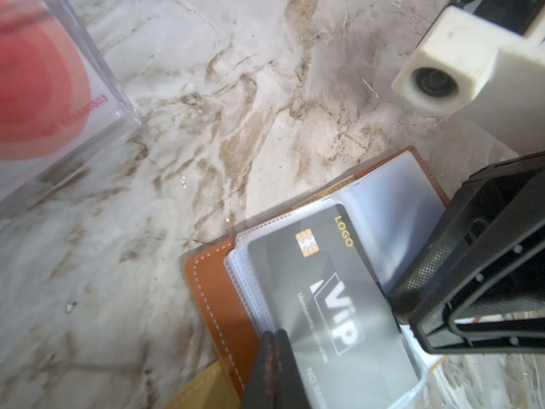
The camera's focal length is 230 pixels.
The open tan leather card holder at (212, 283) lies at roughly 9.9 cm from the camera.
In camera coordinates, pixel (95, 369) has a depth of 8.4 cm.
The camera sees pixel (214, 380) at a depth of 9.1 cm.
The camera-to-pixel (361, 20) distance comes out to 19.0 cm.
